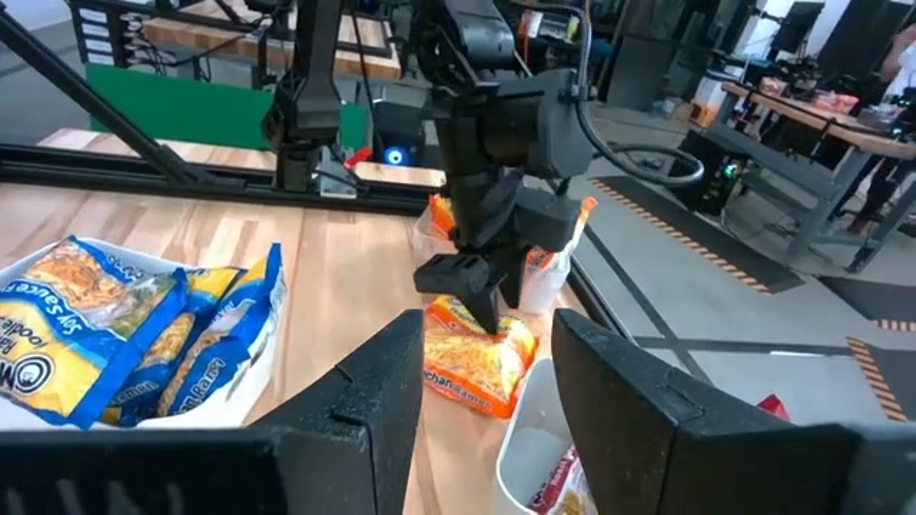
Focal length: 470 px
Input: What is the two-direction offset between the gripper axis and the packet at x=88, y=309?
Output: Aligning the claw with the packet at x=88, y=309 in the gripper's frame takes 9.9 inches left and 3.3 inches down.
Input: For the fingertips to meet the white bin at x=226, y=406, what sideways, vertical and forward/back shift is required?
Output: 6.4 inches left, 5.8 inches down and 6.2 inches forward, gripper frame.
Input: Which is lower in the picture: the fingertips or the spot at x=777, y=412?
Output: In the picture, the spot at x=777, y=412 appears lower than the fingertips.
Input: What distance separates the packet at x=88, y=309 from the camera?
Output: I'd say 12.0 inches.
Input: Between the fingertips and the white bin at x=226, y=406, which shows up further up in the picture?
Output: In the picture, the fingertips appear further up.
